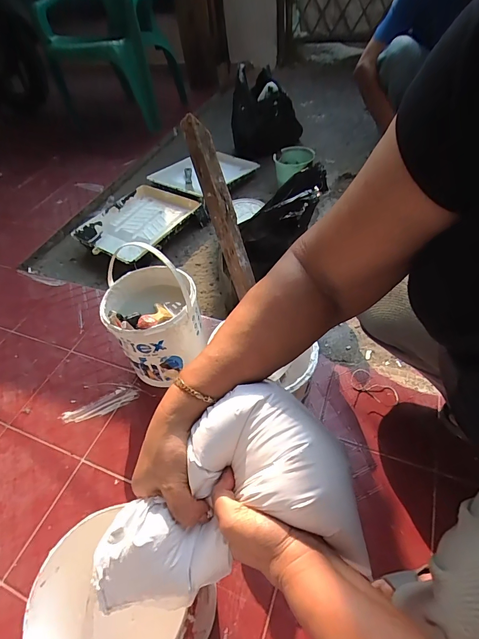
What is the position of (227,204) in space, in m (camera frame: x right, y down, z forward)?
(-0.020, -0.187, 0.559)

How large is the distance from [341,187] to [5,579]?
1373 millimetres

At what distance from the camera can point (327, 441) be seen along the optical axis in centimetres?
32.3

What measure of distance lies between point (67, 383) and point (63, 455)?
163 mm

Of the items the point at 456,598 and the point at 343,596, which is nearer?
the point at 456,598

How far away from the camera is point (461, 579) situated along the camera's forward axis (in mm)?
205

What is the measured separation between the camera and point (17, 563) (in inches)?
21.55

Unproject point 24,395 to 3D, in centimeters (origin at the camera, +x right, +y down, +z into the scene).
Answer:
(-47.0, 16.6, 75.0)

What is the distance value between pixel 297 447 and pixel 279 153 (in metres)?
1.13

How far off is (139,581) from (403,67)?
4.522ft

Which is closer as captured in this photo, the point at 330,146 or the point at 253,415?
the point at 253,415

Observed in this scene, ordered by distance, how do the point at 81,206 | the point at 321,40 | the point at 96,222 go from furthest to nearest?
the point at 321,40 > the point at 81,206 > the point at 96,222

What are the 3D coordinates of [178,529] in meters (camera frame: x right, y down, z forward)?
(-0.058, 0.198, 0.324)

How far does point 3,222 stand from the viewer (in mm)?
1153

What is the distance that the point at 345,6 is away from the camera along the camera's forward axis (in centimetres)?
191.2

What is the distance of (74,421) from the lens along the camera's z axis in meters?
0.70

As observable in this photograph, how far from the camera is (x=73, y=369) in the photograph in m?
0.78

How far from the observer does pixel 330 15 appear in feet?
6.41

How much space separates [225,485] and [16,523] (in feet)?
1.59

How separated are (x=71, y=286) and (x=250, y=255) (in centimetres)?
53.5

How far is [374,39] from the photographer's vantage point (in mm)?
1060

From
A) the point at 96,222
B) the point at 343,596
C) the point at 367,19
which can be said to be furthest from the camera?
the point at 367,19

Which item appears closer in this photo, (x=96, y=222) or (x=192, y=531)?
(x=192, y=531)
